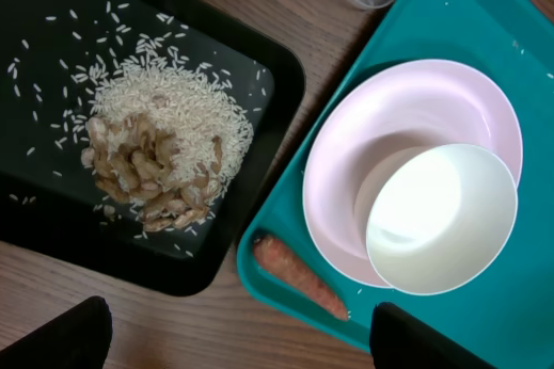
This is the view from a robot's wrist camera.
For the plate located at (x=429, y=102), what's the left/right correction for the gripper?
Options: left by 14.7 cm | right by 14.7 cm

right by 14.7 cm

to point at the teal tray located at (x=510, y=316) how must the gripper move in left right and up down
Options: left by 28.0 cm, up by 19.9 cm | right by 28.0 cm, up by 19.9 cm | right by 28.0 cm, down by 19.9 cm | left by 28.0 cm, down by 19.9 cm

right by 28.0 cm, down by 19.9 cm

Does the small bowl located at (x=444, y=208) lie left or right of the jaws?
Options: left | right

right

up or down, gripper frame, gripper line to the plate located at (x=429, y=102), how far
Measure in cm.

Up by 1.7 cm

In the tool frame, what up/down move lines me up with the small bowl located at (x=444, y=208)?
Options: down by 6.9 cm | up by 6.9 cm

down by 6.9 cm

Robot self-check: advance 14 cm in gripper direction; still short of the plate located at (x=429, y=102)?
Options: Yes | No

Yes

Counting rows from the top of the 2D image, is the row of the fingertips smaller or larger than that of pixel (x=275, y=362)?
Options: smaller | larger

smaller

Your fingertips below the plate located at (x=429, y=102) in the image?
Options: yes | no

yes

